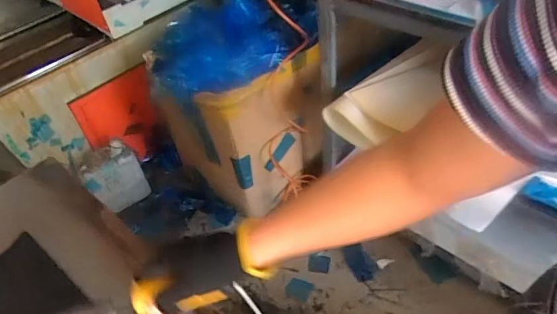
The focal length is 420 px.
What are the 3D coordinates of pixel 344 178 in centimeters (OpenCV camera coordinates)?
(6.2, 2.0, 39.4)

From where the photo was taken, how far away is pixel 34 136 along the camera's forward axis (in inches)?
51.20

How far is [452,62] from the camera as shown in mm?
251

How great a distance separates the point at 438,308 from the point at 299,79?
31.39 inches

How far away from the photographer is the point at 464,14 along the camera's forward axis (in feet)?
2.60

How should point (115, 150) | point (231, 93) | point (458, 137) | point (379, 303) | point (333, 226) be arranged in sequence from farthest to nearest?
point (115, 150), point (379, 303), point (231, 93), point (333, 226), point (458, 137)

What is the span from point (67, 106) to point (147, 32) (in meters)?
0.35

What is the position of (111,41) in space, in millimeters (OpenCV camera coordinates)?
(-528, -365, 1313)

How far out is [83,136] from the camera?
1.42 m

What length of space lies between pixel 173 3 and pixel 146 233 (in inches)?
30.97

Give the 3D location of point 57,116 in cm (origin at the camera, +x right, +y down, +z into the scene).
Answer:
(-70.2, -12.7, 131.7)

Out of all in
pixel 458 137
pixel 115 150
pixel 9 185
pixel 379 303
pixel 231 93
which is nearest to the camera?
pixel 458 137

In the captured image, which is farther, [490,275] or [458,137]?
[490,275]

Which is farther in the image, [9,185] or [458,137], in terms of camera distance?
[9,185]

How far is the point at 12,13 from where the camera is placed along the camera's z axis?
5.635ft

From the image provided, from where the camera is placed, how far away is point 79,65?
1286 mm

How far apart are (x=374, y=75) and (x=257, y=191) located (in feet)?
1.84

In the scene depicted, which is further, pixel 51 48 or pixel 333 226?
pixel 51 48

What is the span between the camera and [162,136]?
166.7 cm

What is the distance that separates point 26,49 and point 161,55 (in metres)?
0.62

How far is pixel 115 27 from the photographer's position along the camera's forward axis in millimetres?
1278

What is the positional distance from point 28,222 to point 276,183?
904 mm

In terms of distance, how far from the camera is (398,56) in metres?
1.18
